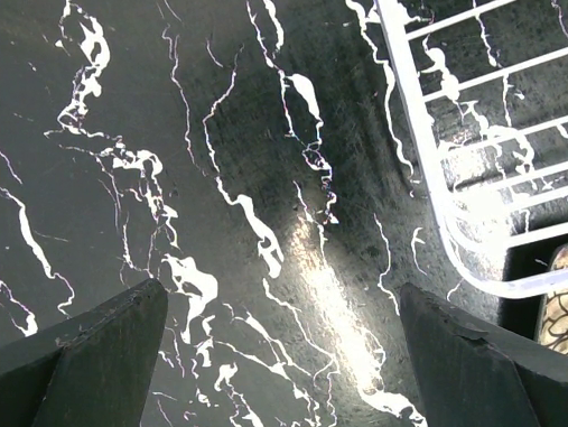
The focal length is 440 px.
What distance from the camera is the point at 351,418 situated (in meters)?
0.267

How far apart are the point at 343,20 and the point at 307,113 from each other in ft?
0.166

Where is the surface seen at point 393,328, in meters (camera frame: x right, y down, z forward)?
(0.065, 0.068, 0.253)

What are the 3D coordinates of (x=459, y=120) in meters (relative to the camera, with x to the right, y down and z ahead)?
(0.092, -0.049, 0.230)

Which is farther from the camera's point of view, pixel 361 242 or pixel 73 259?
pixel 73 259

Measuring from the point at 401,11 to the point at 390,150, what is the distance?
7.0 centimetres

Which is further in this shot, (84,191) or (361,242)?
(84,191)

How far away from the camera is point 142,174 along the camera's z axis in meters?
0.263

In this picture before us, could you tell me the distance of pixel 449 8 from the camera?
22.3 cm

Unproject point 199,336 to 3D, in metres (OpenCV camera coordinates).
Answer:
(-0.053, 0.078, 0.274)

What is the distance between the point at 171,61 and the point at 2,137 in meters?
0.121

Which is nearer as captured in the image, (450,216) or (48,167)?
(450,216)

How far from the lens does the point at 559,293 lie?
216mm

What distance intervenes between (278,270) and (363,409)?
0.337 feet

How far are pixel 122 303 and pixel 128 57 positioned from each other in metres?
0.183

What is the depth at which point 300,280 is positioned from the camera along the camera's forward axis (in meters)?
0.258

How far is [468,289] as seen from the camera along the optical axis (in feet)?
0.796

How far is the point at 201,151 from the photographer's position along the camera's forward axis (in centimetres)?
25.6

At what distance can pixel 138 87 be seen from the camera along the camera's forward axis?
10.06 inches

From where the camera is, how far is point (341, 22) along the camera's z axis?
233 mm

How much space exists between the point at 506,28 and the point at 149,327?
0.217 meters
